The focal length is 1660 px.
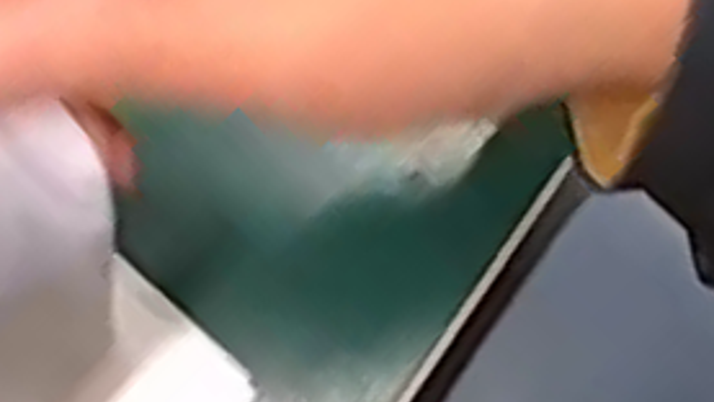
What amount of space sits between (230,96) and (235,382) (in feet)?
0.49

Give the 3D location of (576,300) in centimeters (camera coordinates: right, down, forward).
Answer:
(7.0, 3.1, 54.0)

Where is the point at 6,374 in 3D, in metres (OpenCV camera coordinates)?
(-0.071, 0.035, 0.333)

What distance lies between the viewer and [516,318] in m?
0.55

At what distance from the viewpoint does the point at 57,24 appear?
0.27 m

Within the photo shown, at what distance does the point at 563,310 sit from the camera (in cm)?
54.1

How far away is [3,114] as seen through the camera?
0.28 m

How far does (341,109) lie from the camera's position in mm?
295

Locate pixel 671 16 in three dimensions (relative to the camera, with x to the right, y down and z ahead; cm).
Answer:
(5.9, -3.5, 32.0)

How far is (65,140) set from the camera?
28.7cm

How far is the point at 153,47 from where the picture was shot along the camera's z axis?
28.0 cm

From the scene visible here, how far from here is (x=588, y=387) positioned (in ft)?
1.73

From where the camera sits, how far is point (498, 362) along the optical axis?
1.812ft
